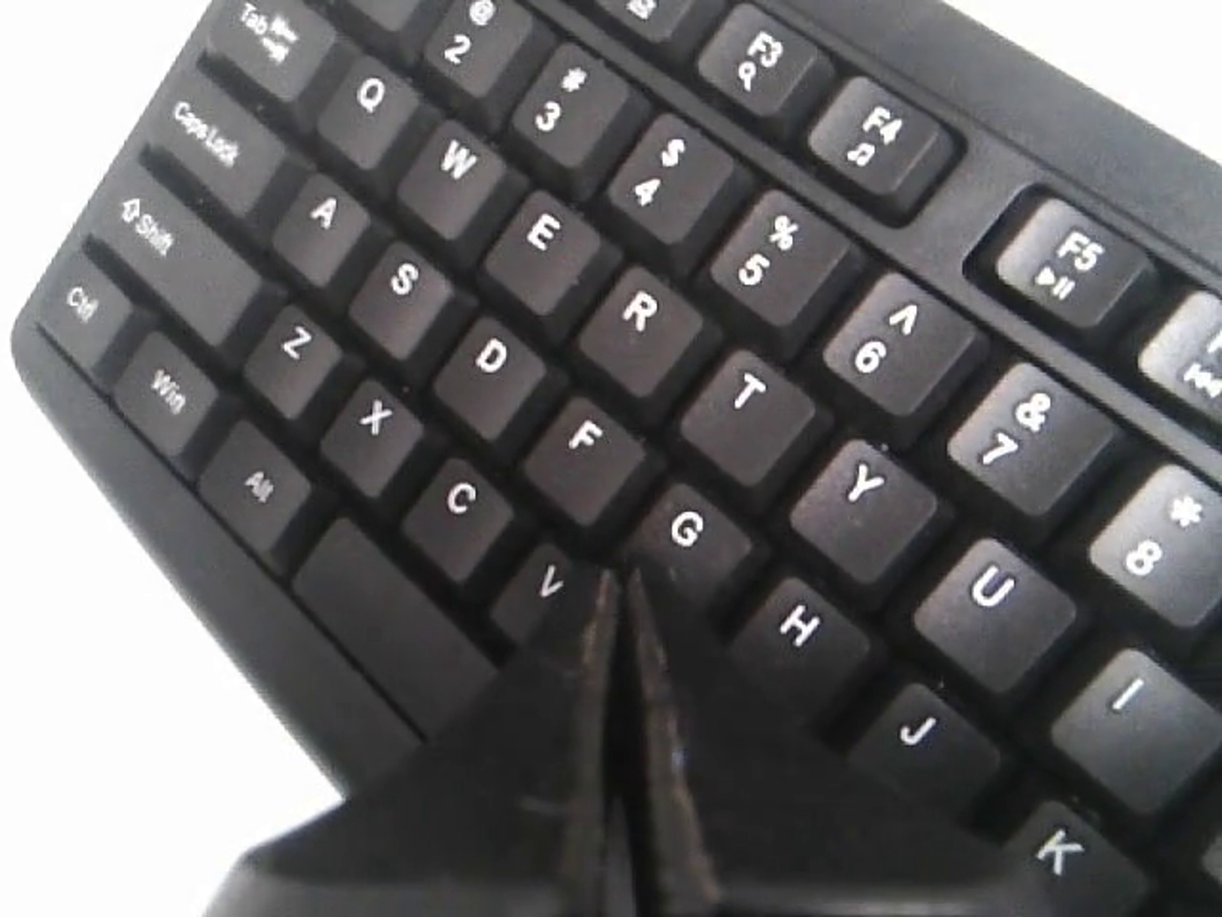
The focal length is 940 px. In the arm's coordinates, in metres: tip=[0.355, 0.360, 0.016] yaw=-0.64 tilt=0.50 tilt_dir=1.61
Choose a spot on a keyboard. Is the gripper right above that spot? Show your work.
Keyboard: at (440, 304)
Where the gripper would land: (641, 668)
Offset right in the image: about -0.033 m
Offset up in the image: about 0.051 m
Image right, in the arm's axes = (cos(yaw), sin(yaw)) = (cos(-0.64), sin(-0.64)) = (0.802, -0.597)
Image up, in the arm's axes = (-sin(yaw), cos(yaw)) = (0.597, 0.802)
Move = offset right * image right + offset up * image up = -0.033 * (0.802, -0.597) + 0.051 * (0.597, 0.802) = (0.004, 0.061) m
Goal = tip + move = (0.355, 0.360) + (0.004, 0.061) = (0.359, 0.421) m
Distance to move = sqrt(0.004^2 + 0.061^2) = 0.061 m
Lined up (within 0.02 m)? 0.061 >= 0.02, so no
